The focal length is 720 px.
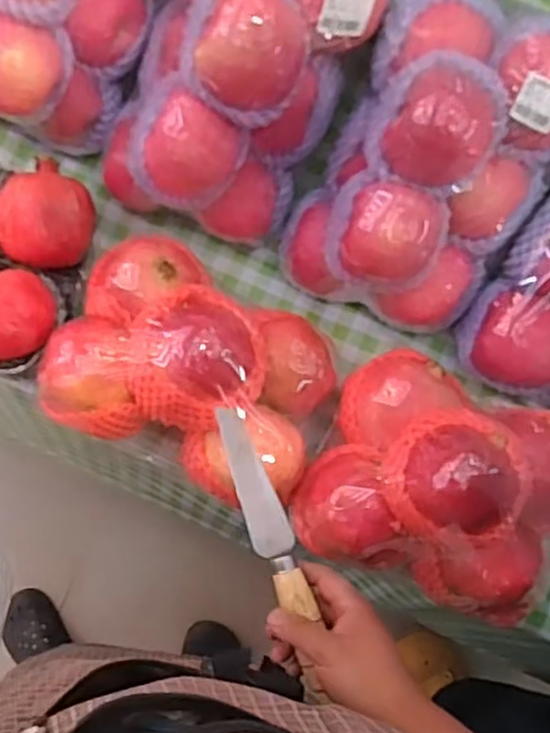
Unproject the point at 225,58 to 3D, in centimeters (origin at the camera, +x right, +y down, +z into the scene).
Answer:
(-4.2, -22.1, 58.1)

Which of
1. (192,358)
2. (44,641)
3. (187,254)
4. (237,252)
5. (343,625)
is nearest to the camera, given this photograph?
(343,625)

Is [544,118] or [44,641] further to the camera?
[44,641]

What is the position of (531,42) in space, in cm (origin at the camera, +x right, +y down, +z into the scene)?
(17.8, -22.6, 60.9)

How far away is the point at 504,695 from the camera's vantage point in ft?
3.832

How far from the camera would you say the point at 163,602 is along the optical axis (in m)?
1.371

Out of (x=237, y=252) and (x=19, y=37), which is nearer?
(x=19, y=37)

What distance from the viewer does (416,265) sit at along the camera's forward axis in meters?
0.633

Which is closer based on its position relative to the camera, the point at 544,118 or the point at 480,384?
the point at 544,118

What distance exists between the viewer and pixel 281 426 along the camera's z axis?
0.640 meters

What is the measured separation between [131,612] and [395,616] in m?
0.533

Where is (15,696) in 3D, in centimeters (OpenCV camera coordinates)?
(-20.5, 26.0, 51.6)

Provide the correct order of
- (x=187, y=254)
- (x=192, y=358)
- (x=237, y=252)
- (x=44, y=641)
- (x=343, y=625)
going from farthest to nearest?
(x=44, y=641), (x=237, y=252), (x=187, y=254), (x=192, y=358), (x=343, y=625)

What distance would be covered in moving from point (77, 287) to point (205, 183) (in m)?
0.157

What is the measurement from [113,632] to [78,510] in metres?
0.255

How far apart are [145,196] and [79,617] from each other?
94.3 cm

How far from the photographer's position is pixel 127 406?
0.619 m

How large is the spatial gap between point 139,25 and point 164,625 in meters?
1.067

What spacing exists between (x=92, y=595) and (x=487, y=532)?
960mm

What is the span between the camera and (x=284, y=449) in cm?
63.1

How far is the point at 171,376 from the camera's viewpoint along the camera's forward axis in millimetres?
592

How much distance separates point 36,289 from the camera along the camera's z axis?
646mm

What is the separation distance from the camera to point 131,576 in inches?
53.58
